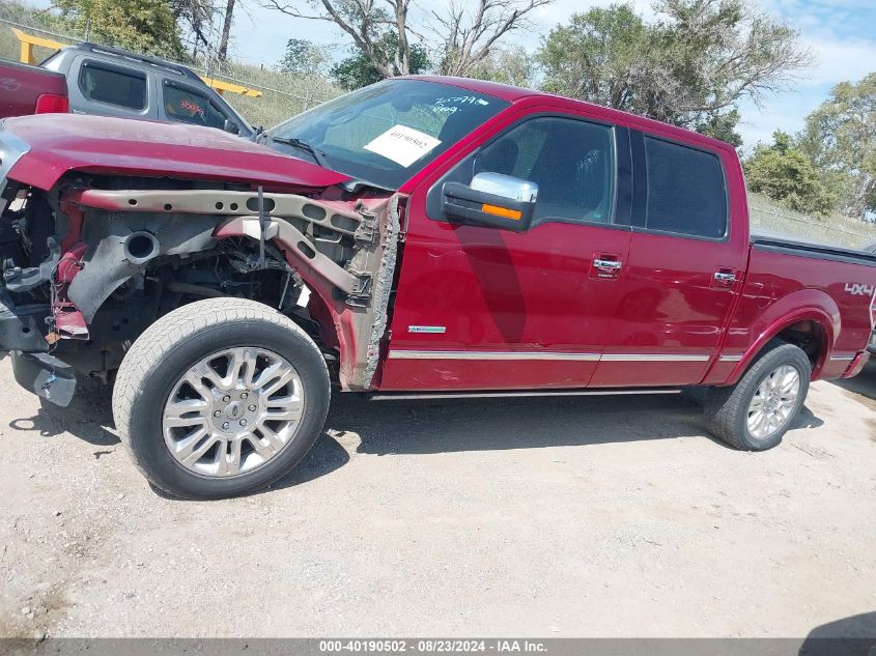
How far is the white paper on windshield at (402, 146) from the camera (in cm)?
364.5
